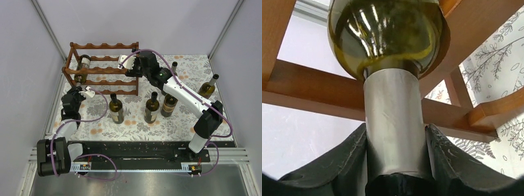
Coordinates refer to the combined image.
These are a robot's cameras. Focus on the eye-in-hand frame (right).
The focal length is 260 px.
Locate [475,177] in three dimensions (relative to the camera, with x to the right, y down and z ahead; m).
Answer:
(0.024, 0.023, 0.074)

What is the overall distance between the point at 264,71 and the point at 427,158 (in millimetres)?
113

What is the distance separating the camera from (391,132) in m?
0.12

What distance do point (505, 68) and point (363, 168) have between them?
0.23 m

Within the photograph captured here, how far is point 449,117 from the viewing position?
24.9cm

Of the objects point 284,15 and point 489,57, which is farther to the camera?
point 489,57

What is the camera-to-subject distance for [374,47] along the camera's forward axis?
136 mm

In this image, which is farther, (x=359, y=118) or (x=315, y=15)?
(x=315, y=15)

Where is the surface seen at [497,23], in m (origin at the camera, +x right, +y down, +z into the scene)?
(0.062, -0.044, 0.151)

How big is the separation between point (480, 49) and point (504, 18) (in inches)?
7.16

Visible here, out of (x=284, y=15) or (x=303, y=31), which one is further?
(x=303, y=31)

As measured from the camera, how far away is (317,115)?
1.381 ft

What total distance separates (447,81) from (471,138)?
0.07 meters

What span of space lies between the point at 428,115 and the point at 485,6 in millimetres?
117

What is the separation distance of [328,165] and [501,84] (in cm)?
24.7

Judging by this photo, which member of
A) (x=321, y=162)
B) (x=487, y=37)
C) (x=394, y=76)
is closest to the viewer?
(x=321, y=162)

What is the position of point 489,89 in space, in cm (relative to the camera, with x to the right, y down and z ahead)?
(11.3, -1.0, 29.7)

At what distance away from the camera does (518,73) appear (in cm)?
26.9

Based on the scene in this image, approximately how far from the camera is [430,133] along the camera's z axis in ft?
0.42

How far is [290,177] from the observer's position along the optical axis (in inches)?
2.92

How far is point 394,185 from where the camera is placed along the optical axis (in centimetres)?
10.4

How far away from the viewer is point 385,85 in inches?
5.10

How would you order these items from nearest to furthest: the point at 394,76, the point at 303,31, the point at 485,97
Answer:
the point at 394,76 → the point at 485,97 → the point at 303,31
